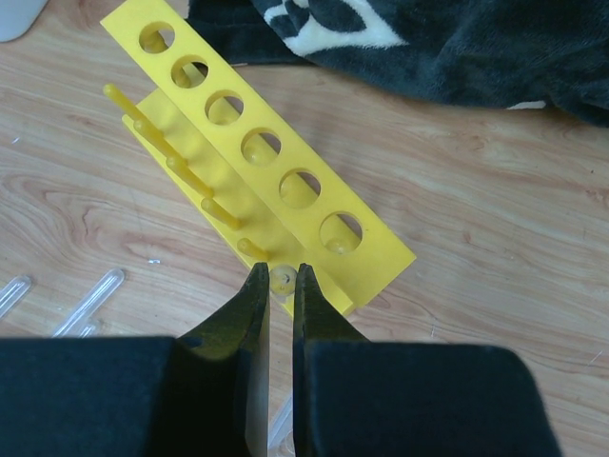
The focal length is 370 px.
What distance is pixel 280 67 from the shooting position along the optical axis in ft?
1.02

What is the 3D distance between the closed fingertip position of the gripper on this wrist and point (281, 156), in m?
0.07

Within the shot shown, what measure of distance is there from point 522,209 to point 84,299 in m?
0.34

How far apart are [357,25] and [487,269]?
194 millimetres

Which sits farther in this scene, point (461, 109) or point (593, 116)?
point (461, 109)

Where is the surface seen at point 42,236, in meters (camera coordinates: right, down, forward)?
(-0.208, 0.008, 0.294)

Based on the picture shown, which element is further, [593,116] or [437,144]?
[437,144]

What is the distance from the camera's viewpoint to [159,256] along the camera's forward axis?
28.5 centimetres

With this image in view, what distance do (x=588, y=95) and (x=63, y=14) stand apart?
1.375ft

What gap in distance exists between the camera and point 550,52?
0.18 m

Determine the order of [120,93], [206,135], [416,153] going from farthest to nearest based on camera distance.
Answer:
[416,153]
[120,93]
[206,135]

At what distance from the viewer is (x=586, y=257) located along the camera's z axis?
26.7 cm

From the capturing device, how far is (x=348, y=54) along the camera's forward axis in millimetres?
260

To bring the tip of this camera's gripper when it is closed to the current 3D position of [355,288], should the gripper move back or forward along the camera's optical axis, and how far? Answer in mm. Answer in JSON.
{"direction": "forward", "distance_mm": 33}

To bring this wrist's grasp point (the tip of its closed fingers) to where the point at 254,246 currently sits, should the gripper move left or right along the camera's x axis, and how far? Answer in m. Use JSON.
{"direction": "left", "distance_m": 0.022}

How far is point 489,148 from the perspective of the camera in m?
0.29

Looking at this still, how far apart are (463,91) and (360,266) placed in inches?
5.91

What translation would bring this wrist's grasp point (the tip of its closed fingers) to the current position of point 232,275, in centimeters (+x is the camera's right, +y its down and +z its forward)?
(-4.6, 1.8, 13.0)

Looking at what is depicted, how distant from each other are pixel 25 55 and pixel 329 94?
0.902 ft

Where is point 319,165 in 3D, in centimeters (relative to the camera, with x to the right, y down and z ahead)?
(0.9, -3.2, 19.6)

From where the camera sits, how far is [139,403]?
3.0 cm

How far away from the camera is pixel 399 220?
28.1 centimetres

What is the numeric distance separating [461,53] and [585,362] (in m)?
0.23

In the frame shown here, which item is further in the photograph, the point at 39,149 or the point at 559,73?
the point at 39,149

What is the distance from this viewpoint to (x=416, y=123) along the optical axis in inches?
11.59

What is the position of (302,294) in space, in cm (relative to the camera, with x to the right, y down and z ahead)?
(0.0, 2.0, 11.0)

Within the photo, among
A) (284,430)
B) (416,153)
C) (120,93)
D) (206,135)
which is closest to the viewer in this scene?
(206,135)
